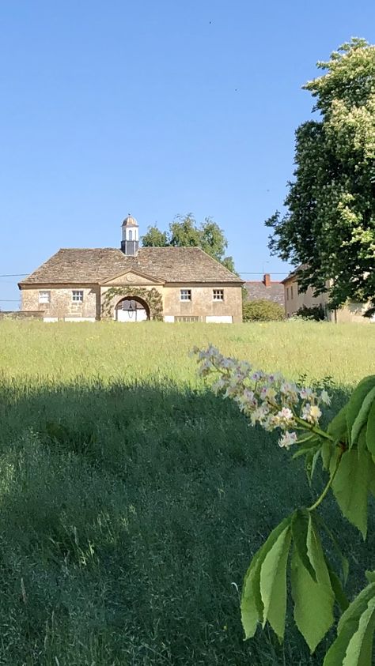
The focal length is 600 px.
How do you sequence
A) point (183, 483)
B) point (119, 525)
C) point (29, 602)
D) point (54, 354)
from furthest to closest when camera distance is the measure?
point (54, 354) > point (183, 483) > point (119, 525) > point (29, 602)

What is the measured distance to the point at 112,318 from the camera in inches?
1839

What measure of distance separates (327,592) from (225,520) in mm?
2938

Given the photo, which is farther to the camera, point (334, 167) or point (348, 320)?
point (348, 320)

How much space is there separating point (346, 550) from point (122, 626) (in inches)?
51.4

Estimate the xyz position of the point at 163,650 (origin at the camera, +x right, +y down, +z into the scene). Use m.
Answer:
(-0.10, 1.32, 2.50)

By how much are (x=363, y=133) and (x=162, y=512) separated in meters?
20.6

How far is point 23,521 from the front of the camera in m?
3.91

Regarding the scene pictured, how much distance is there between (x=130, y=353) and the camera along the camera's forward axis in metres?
12.3

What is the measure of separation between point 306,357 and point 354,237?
11202 mm

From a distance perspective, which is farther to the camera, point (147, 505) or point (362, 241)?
point (362, 241)

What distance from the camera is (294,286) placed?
202 feet

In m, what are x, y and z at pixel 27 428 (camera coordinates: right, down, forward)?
(-1.63, 0.97, 6.14)

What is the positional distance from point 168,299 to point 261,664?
4548cm

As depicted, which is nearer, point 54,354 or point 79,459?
point 79,459

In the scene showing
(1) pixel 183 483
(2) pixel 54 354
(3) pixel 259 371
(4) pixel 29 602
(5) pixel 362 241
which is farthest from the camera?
(5) pixel 362 241

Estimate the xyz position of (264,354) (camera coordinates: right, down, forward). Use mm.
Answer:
(1555, 431, 12164)

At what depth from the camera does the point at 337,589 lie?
1.00 metres

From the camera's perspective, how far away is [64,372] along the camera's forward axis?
10.0m

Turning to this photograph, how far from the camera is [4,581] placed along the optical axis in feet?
10.2

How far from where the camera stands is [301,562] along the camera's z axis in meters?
0.93

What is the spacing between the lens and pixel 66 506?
4105mm

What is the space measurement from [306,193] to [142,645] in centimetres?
2371
